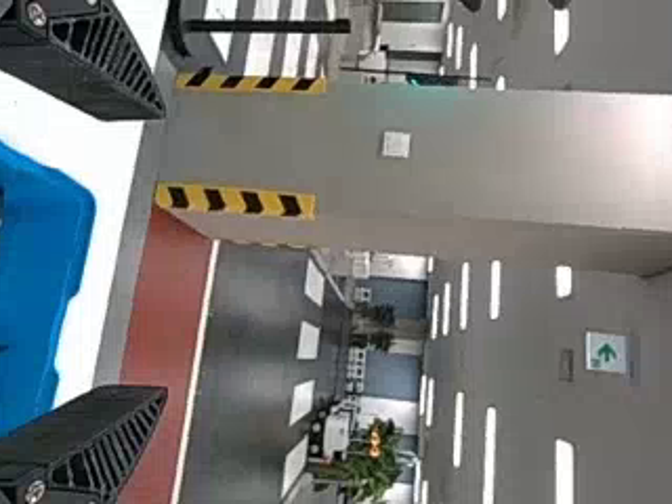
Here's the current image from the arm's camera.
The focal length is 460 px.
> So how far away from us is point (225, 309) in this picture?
roughly 12 feet
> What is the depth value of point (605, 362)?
roughly 9 feet
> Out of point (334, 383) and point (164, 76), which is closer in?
point (164, 76)
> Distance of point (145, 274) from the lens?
roughly 8 feet
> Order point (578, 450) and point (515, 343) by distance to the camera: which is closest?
point (578, 450)
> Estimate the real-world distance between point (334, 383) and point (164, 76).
roughly 35 feet
